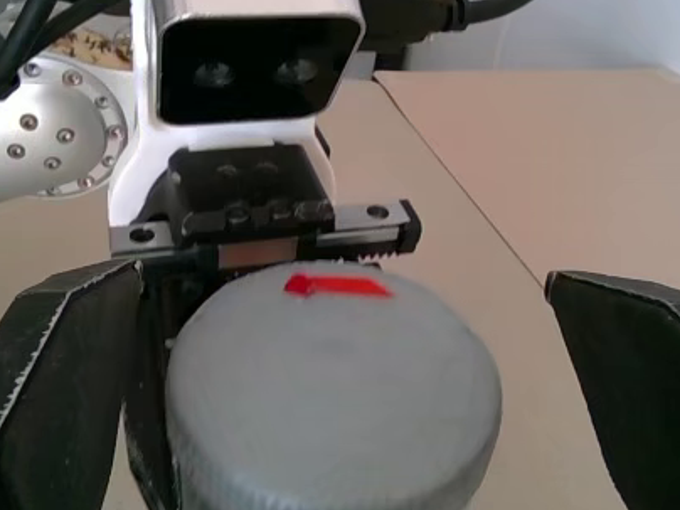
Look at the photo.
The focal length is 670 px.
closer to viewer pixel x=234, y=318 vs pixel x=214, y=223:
Pixel x=234, y=318.
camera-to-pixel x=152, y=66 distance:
131 millimeters.
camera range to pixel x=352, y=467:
79 millimeters.
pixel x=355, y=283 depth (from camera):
111 millimeters.
